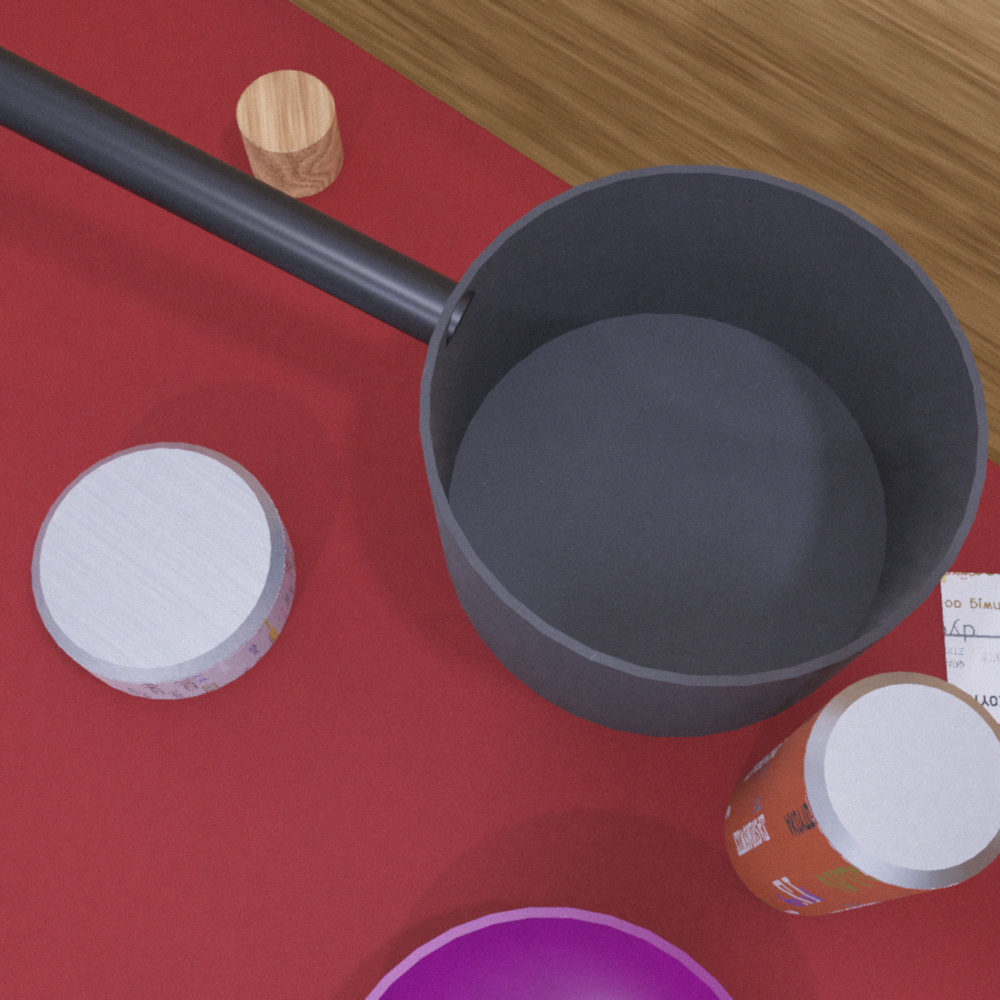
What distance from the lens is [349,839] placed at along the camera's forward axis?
0.454 m

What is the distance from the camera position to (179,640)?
44.1cm

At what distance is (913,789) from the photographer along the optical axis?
1.074 feet

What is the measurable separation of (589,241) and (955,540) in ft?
0.518

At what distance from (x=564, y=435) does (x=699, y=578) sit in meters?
0.073

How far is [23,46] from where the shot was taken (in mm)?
564

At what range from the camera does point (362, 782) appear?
0.460 meters

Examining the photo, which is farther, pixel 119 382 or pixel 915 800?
pixel 119 382

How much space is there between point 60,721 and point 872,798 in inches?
11.03

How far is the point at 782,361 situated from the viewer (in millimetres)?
510

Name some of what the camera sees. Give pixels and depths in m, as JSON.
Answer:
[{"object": "can", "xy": [871, 799], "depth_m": 0.327}]

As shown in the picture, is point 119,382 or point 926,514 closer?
point 926,514

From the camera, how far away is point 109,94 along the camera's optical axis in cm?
55.6

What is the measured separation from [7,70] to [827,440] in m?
0.305

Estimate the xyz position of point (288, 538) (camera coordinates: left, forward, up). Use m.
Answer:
(0.075, 0.479, -0.014)

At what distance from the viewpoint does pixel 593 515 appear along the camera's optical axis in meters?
0.489

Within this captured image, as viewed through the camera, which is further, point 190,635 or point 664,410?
point 664,410

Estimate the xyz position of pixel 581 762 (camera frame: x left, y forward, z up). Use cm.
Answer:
(-2.8, 46.3, -9.0)
